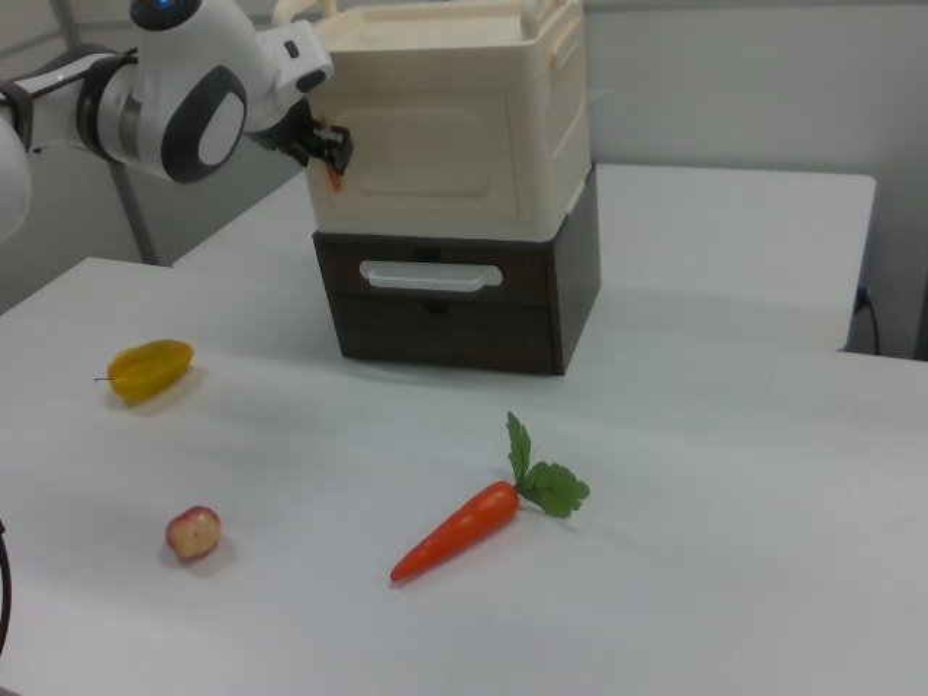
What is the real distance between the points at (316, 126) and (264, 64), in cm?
13.9
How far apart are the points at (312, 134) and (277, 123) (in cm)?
5.9
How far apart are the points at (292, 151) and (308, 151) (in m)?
0.07
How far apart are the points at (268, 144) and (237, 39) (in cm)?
17.6
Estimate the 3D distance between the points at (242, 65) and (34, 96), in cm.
18.4
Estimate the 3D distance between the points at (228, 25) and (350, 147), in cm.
26.5
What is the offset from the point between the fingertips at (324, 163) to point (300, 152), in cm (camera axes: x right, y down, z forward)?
-2.8, -1.1, -0.7
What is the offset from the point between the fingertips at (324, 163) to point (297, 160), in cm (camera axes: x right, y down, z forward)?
-3.1, -0.2, -0.9
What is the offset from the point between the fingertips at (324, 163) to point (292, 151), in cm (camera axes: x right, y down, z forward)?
-3.5, -0.9, -2.6
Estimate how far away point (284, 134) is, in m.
0.96
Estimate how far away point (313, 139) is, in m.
1.00
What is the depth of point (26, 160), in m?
0.64
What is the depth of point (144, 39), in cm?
77.3
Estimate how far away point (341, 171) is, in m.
1.09
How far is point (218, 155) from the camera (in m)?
0.83
